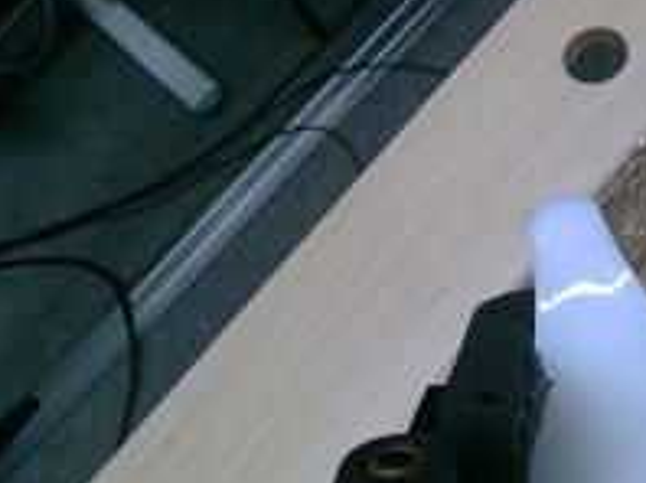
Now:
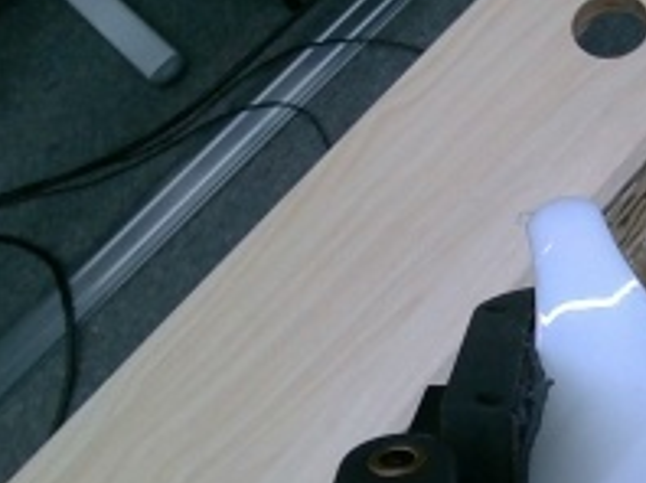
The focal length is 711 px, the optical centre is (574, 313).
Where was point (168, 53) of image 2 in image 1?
[209, 86]
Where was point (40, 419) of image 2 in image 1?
[108, 423]
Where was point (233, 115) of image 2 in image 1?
[270, 140]
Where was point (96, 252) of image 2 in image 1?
[152, 270]
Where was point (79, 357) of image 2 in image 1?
[140, 365]
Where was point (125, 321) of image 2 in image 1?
[180, 331]
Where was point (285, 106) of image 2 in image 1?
[317, 129]
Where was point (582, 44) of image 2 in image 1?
[572, 72]
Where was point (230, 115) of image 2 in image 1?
[267, 140]
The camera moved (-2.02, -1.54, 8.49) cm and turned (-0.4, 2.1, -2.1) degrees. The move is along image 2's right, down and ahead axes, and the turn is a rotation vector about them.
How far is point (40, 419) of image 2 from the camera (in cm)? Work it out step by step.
In image 1: (108, 423)
Lens distortion: too large to triangulate
Depth ~ 110.3 cm
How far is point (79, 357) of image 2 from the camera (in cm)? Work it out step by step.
In image 1: (140, 365)
Lens distortion: small
With the camera's turn undone = (140, 365) rotated by (0.4, -2.1, 2.1) degrees = (102, 344)
Parallax in x = 102 - 79 = 23 px
Pixels from centre = 102 - 574 = -472 px
Depth = (focal length * move right - pixels from centre * move ahead) / parallax = (711 * (-2.02) - (-472) * 8.49) / 23 = (-1436.22 - (-4007.28)) / 23 = 2571.06 / 23 = 111.8 cm
